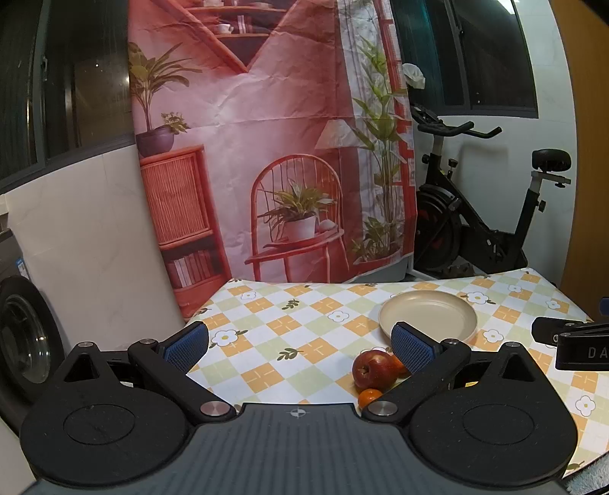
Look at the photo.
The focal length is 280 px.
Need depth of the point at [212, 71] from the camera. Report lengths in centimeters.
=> Approximately 77.3 centimeters.
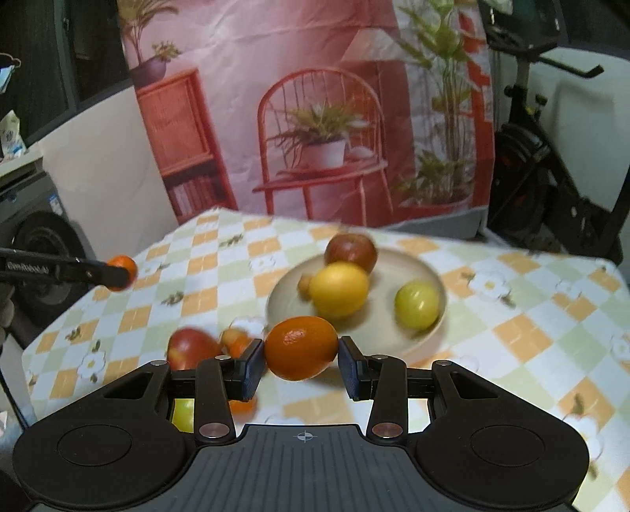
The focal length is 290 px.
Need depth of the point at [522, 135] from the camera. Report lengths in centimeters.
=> Approximately 81.4 centimeters.
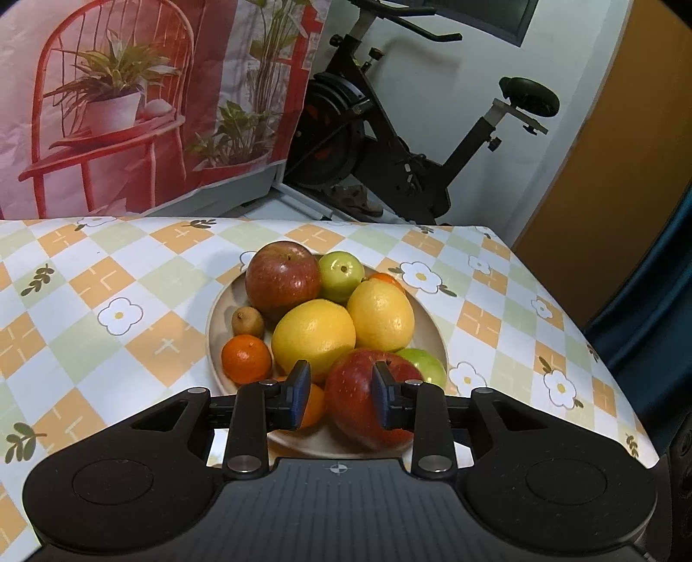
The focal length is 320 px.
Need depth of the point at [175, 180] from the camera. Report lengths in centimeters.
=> Approximately 80.6 centimeters.
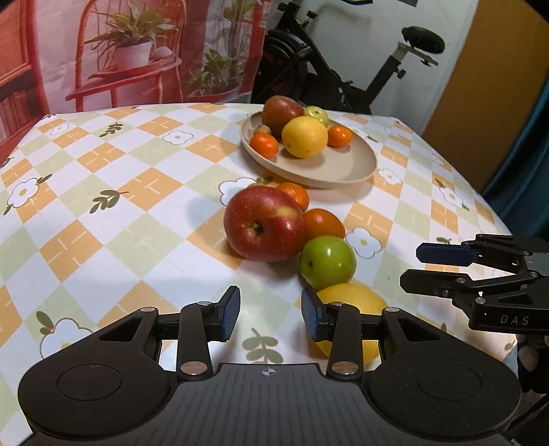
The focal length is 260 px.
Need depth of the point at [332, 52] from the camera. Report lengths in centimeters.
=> Approximately 121.3 centimeters.
